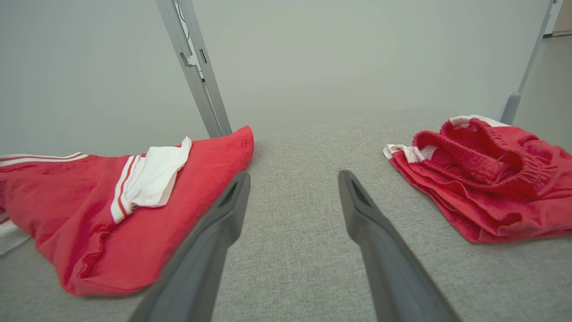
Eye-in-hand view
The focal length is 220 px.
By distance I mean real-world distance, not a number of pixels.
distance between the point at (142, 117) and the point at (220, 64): 289 millimeters
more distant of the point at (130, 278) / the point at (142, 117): The point at (142, 117)
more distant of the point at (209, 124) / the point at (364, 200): The point at (209, 124)
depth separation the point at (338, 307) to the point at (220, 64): 440 millimeters
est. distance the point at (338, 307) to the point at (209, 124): 630 millimeters
